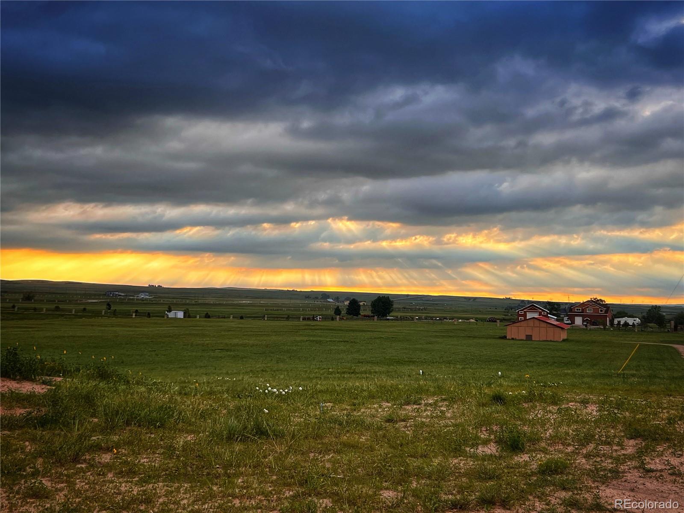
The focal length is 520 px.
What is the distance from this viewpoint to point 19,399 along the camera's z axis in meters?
14.0

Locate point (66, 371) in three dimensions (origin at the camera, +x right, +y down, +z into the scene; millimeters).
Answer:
(-10653, 4454, 20234)

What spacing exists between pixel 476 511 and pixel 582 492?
2.09m

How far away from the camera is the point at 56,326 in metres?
73.8

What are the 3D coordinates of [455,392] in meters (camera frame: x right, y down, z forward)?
(3.87, 4.62, 17.83)

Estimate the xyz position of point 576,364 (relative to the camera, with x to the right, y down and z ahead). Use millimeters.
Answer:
(20022, 9217, 44688)

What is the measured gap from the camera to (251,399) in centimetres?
1628

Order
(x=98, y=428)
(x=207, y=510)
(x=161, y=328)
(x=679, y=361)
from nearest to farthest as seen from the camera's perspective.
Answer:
(x=207, y=510), (x=98, y=428), (x=679, y=361), (x=161, y=328)

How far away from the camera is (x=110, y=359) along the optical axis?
1556 inches

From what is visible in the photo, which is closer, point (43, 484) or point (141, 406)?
point (43, 484)

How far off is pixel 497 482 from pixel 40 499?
7.50 metres

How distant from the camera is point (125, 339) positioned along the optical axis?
5853 centimetres

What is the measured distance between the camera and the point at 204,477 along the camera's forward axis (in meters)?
9.30

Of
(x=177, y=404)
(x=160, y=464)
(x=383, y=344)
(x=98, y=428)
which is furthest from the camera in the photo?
(x=383, y=344)

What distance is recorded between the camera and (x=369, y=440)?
38.8 feet

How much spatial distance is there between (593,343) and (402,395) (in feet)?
215

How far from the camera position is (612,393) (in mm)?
18188

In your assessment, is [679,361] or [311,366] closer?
[311,366]

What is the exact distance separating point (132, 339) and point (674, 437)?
57.1 m

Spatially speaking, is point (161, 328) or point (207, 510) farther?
point (161, 328)

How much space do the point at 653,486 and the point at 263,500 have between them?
21.8ft

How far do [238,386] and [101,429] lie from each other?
8.60m

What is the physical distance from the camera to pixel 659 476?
9430mm
